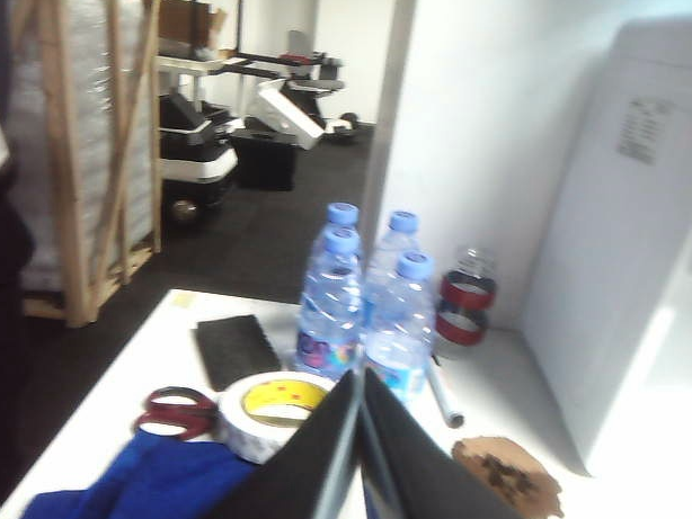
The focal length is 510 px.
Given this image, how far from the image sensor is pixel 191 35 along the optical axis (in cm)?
290.1

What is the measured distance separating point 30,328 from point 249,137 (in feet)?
6.136

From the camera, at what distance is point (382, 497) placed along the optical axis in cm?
6.5

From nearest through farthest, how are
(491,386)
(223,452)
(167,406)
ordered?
1. (223,452)
2. (167,406)
3. (491,386)

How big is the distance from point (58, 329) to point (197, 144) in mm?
1205

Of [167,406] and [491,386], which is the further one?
[491,386]

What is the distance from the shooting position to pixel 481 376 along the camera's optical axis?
1.943ft

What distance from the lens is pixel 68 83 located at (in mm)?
1535

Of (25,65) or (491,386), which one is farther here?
(25,65)

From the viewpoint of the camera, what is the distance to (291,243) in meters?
2.636

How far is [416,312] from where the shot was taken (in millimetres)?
478

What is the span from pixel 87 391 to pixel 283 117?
2.609m

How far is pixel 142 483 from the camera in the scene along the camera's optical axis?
38.9 cm

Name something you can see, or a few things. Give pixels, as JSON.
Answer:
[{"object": "water bottles", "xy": [372, 296]}]

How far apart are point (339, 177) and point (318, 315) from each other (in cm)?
330.9

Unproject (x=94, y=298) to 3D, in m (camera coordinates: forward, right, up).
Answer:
(1.871, -0.904, -0.142)

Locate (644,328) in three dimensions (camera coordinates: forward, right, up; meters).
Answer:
(0.405, 0.238, -0.055)

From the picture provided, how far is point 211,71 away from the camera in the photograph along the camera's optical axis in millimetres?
2969
